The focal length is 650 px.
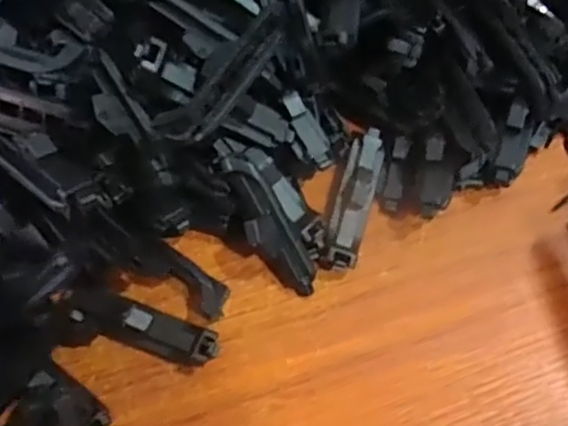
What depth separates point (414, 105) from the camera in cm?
31.8

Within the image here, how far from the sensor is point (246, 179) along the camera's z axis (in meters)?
0.290

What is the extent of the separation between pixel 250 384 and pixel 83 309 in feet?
0.263

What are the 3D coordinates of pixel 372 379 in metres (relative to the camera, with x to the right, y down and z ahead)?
(0.040, 0.075, 0.292)

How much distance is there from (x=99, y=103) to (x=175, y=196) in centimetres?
5.5

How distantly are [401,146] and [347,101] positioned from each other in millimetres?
36

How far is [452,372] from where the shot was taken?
291mm

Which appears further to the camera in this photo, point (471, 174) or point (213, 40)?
point (471, 174)

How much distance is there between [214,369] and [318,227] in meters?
0.079

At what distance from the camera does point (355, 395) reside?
28.9cm

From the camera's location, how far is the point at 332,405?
287 millimetres

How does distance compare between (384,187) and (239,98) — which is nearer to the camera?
(239,98)

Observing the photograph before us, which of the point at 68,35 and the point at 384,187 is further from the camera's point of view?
the point at 384,187

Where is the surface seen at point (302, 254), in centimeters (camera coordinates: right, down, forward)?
(0.9, 1.9, 29.8)

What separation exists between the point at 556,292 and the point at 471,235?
49mm

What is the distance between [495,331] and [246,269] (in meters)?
0.122

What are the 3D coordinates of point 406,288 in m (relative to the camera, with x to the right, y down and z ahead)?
(0.059, 0.037, 0.309)

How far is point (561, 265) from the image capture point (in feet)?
1.010

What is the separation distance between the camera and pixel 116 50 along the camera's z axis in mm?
276

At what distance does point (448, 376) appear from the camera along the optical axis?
290mm

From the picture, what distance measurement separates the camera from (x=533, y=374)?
0.286 meters
